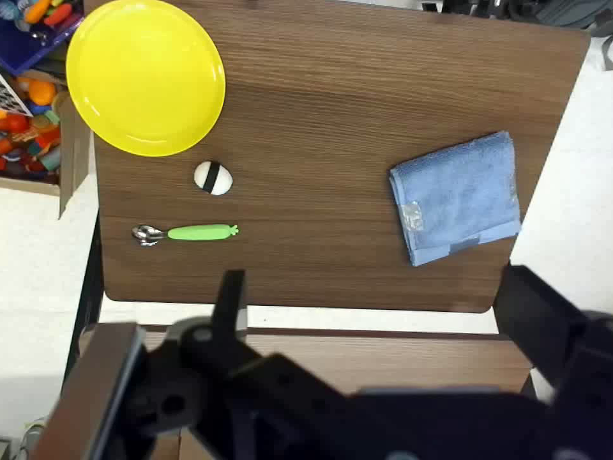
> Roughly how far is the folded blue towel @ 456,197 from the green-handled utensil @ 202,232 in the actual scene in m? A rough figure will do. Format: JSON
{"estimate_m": 0.36}
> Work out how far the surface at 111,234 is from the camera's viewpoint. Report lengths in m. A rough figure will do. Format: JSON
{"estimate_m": 0.65}
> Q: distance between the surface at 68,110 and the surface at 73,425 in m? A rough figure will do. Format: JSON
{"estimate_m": 1.07}
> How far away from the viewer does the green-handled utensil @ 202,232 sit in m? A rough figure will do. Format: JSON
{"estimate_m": 0.66}
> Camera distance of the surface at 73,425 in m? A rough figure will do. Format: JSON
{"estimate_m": 0.08}
